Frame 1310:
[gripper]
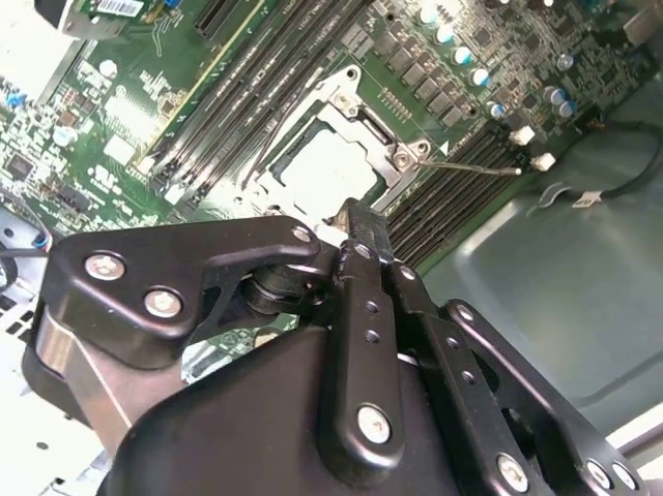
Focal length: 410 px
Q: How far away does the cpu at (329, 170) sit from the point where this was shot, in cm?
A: 23cm
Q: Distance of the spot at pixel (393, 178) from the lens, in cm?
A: 23cm
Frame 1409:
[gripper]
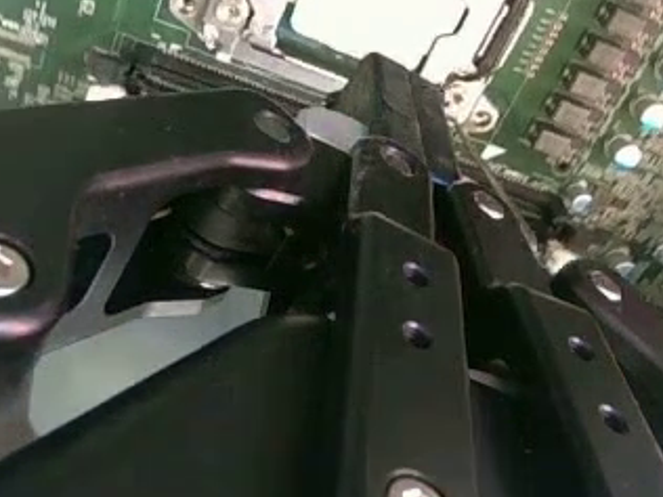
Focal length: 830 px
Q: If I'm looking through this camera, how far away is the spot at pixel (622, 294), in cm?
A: 12cm
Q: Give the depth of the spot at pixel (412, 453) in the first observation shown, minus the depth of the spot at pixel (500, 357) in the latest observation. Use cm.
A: -3cm
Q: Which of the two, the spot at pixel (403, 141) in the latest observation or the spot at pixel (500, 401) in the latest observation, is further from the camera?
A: the spot at pixel (403, 141) in the latest observation
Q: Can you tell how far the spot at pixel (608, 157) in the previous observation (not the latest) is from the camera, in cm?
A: 21cm
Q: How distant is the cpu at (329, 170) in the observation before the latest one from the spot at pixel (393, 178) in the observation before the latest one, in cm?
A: 4cm
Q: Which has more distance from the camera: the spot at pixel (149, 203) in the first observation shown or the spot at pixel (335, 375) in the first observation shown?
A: the spot at pixel (149, 203) in the first observation shown
